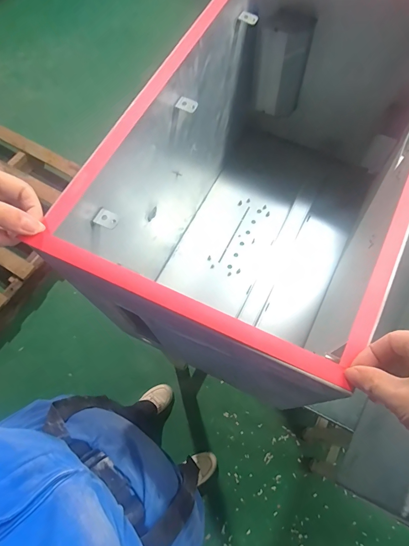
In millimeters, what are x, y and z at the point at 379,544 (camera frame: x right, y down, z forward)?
(579, 901, 960)

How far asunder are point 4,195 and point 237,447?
1.120 meters

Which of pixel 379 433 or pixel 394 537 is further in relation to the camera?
pixel 394 537

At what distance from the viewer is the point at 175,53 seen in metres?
0.401

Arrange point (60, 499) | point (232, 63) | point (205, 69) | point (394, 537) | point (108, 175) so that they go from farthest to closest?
point (394, 537), point (232, 63), point (205, 69), point (108, 175), point (60, 499)

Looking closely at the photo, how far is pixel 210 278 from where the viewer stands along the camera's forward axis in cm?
62.3

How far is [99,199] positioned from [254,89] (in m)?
0.432

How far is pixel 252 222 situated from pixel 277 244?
7.0 centimetres

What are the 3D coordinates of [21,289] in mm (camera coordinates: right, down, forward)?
(-747, 80, 1415)

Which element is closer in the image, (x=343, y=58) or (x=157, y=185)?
(x=157, y=185)

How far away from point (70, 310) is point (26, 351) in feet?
0.750

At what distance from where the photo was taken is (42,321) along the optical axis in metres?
1.416

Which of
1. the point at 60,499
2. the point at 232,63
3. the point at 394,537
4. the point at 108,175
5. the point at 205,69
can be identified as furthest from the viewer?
the point at 394,537

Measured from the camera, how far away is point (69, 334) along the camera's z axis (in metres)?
1.395

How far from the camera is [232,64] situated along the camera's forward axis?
1.878 ft

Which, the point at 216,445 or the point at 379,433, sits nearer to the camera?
the point at 379,433

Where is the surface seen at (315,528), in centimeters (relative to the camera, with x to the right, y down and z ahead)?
(37.8, 87.5, 100.8)

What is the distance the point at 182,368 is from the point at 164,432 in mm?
242

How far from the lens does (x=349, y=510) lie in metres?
1.032

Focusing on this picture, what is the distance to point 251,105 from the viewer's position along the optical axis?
0.688 metres

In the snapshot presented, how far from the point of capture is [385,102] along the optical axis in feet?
1.943

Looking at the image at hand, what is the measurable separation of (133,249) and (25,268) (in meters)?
1.063

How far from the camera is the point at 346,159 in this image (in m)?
0.681
